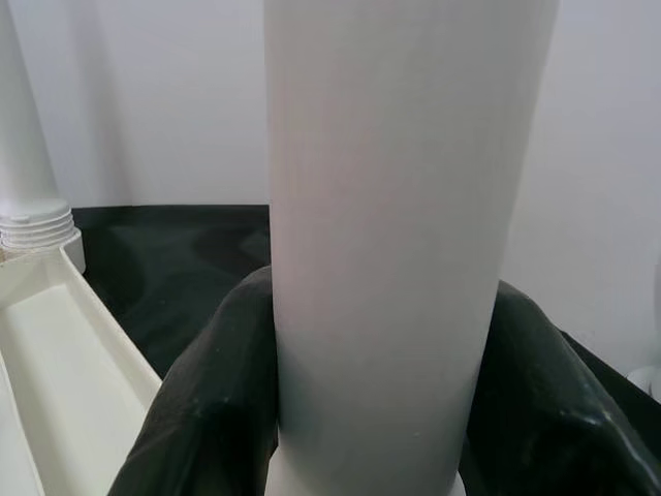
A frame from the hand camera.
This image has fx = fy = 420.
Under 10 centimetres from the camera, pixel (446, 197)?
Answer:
yes
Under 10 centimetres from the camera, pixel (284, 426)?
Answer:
yes
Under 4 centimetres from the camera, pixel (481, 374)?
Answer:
no
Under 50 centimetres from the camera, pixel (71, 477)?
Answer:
yes
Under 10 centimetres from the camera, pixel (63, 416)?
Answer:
no
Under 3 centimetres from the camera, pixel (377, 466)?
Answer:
no
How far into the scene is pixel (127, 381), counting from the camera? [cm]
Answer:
28 centimetres
